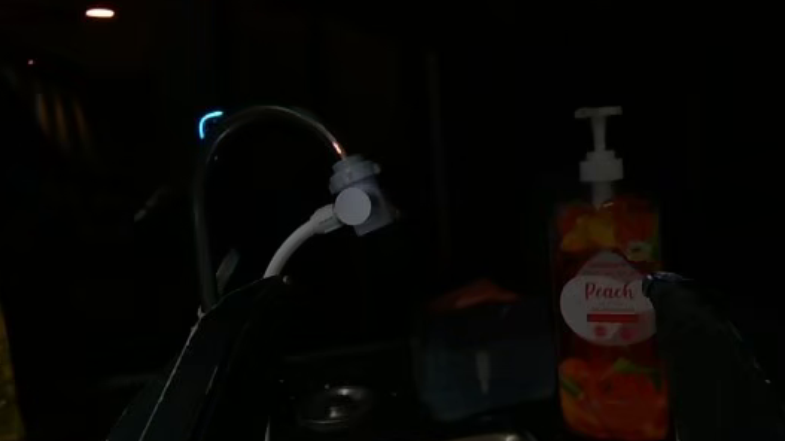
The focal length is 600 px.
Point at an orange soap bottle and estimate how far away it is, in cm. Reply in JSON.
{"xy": [614, 395], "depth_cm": 46.7}
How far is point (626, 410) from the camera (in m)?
0.47
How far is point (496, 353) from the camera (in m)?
0.55
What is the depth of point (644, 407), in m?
0.46
